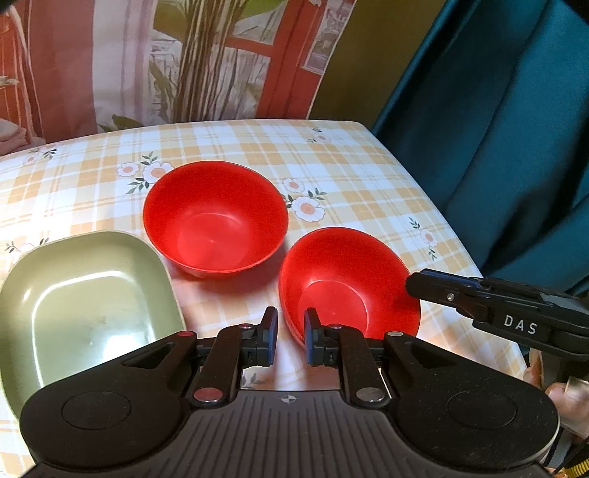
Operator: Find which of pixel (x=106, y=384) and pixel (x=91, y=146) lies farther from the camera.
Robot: I'd go with pixel (x=91, y=146).
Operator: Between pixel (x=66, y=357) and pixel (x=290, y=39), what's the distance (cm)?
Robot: About 45.6 cm.
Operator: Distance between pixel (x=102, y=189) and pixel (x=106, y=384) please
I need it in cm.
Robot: About 24.2 cm.
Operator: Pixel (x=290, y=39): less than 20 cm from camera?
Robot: no
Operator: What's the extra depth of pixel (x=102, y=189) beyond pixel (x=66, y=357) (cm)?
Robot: My estimate is 9.6 cm.
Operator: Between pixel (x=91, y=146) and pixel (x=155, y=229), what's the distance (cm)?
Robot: It's about 19.9 cm.
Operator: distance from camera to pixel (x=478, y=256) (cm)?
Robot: The depth is 32.0 cm.
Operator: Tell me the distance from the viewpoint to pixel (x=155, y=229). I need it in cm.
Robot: Maybe 18.4 cm.
